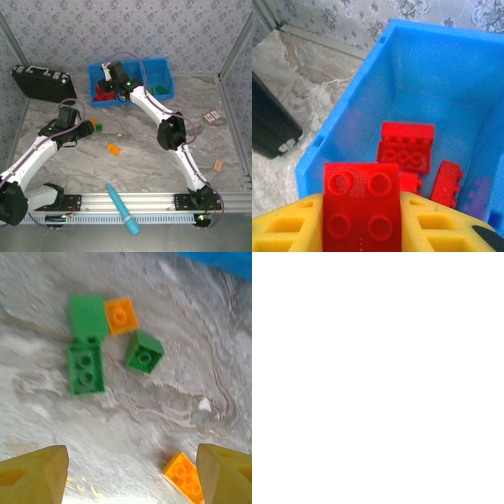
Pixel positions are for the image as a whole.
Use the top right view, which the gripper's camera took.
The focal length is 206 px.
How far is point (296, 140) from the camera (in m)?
0.301
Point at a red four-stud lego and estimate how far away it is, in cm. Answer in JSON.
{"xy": [360, 184], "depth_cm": 8.0}
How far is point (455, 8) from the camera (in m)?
0.247
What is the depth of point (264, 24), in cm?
50.5
